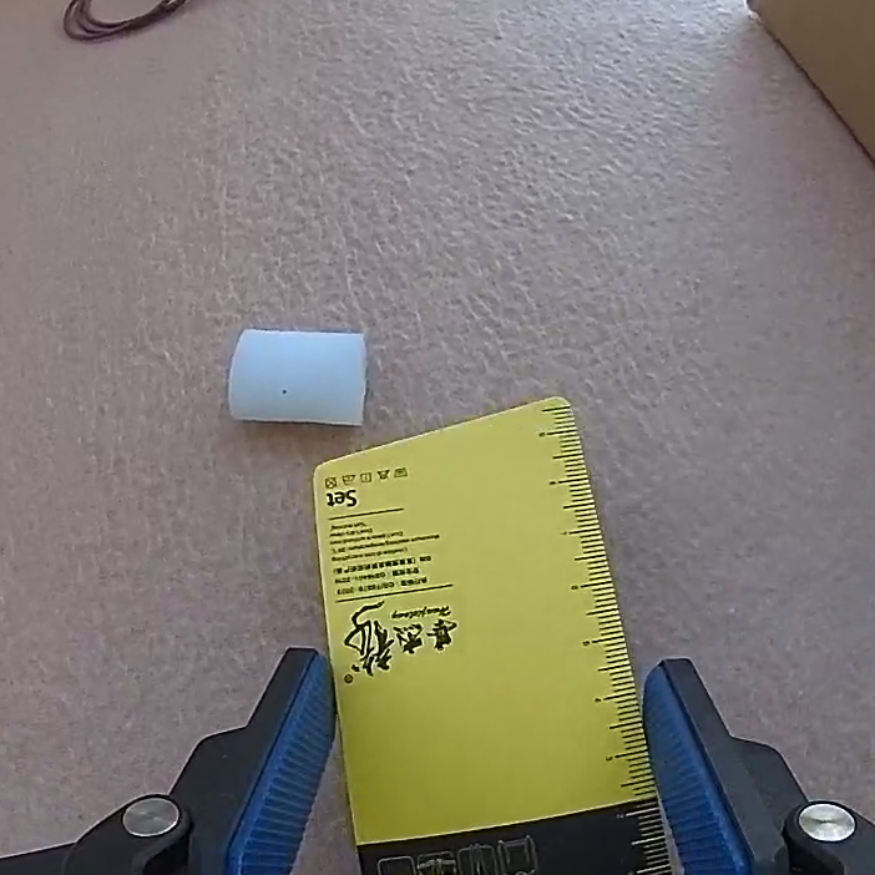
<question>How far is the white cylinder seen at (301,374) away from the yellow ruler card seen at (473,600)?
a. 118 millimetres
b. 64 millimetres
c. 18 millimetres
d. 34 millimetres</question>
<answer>b</answer>
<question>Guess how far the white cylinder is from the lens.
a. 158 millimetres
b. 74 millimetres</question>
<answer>a</answer>
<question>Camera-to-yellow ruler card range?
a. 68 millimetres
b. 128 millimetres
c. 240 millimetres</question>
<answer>b</answer>
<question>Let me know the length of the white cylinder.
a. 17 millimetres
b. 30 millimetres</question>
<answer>b</answer>
